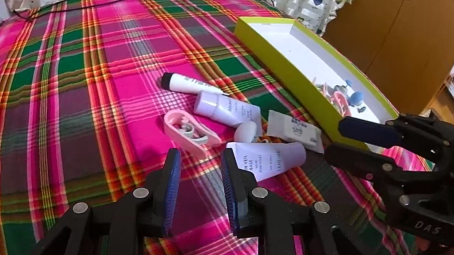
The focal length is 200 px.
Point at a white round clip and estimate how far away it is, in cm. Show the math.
Position in the image: (246, 131)
Endpoints: (235, 132), (256, 132)
Size in pixels = 256 - 235 = 21 px
True size ≈ 1.8 cm
Distance from the camera = focal length · true size / size in pixels = 200 · 1.8 / 21 = 17.1 cm
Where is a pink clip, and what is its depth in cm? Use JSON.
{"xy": [189, 132], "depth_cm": 16.5}
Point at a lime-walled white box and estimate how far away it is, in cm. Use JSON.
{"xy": [283, 65], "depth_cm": 24.4}
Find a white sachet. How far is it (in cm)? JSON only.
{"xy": [295, 130], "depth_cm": 19.3}
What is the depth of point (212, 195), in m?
0.144
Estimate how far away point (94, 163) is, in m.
0.144
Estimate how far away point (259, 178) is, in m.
0.151
